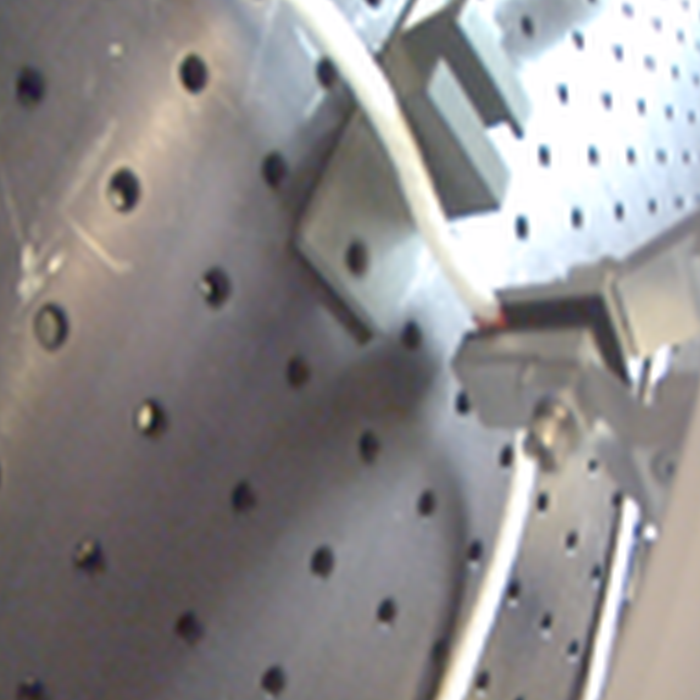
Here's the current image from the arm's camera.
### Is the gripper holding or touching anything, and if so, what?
Apparently a white cable

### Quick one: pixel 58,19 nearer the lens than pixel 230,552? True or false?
True.

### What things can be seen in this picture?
Perforated metal surface, white cable, grey metal bracket, grey gripper parts

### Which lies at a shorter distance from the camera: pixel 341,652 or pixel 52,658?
pixel 52,658

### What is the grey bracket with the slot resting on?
The slotted grey bracket is on a metal surface full of holes.

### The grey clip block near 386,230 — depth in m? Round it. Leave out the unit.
0.14

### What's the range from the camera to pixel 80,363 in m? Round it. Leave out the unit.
0.10

